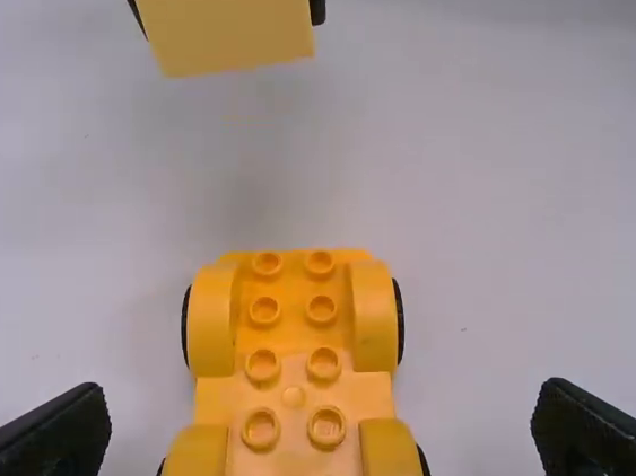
Pixel (627, 329) has a depth from the camera of 150 mm.
The camera depth at pixel (517, 316) is 153 mm.
Measured from the camera, the farther of pixel (464, 89) and pixel (180, 238) is pixel (464, 89).
A straight line from pixel (540, 379) to pixel (180, 238) would be 137 mm long.
